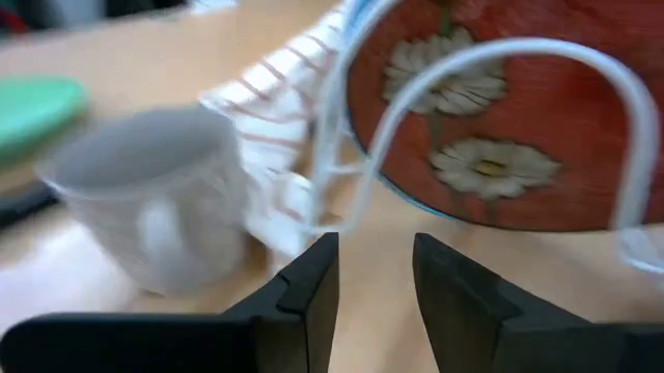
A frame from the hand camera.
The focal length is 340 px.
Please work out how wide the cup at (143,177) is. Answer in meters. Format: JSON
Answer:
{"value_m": 0.090}
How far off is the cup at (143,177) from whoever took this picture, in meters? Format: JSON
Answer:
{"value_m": 0.225}
